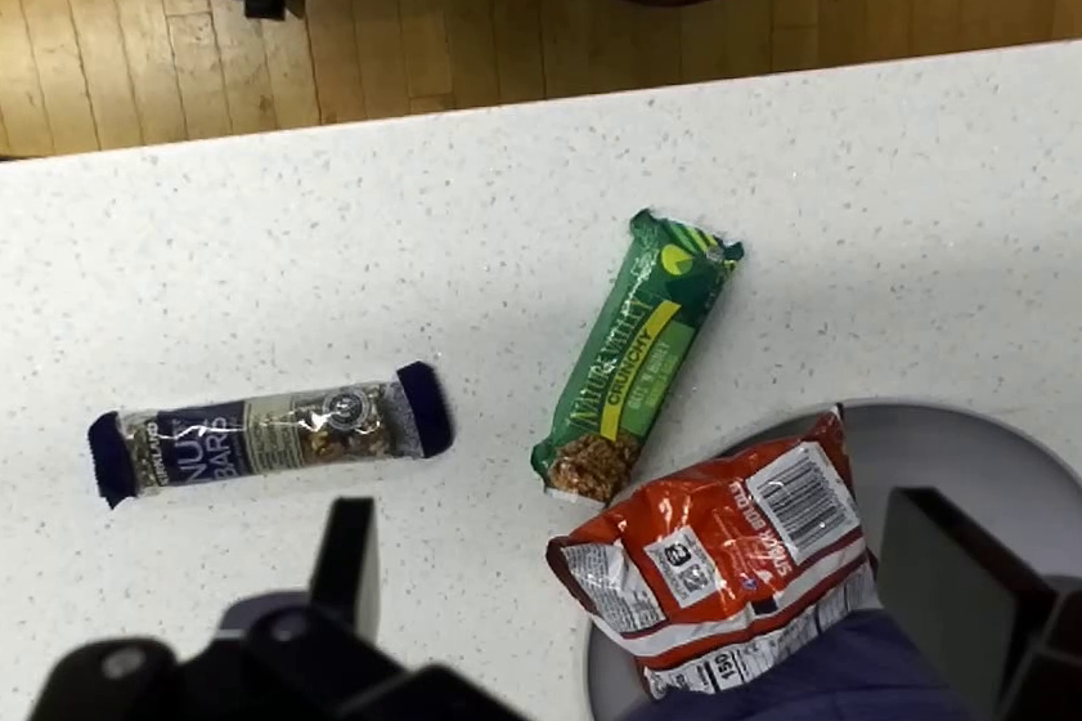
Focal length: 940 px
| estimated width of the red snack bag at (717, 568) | 0.11 m. |
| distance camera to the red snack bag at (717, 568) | 0.38 m. |
